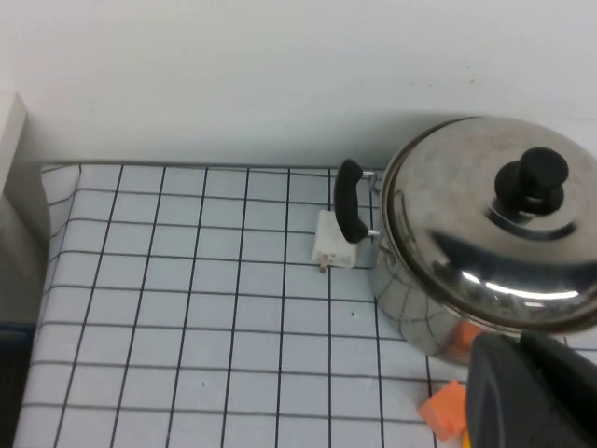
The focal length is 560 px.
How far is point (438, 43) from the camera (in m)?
0.549
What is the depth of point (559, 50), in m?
0.555
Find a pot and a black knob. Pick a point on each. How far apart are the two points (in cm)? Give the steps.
Pot: pixel (486, 237), depth ≈ 44.5 cm
Black knob: pixel (529, 182), depth ≈ 43.6 cm
Offset across the image ≈ 5.2 cm
Depth offset = 44.5 - 43.6 = 0.9 cm
Distance = sqrt(offset across the image^2 + depth offset^2) = sqrt(5.2^2 + 0.9^2) = 5.3 cm
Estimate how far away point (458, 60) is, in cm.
56.5
